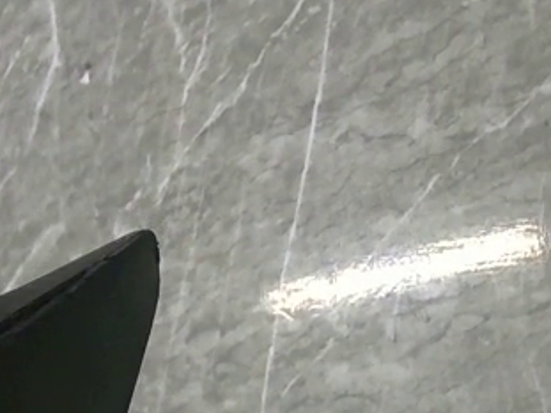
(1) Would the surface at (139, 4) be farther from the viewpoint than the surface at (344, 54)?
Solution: yes
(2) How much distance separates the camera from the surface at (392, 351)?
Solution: 36.0 cm
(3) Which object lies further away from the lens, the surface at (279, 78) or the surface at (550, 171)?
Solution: the surface at (279, 78)
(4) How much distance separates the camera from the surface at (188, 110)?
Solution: 46.8 cm
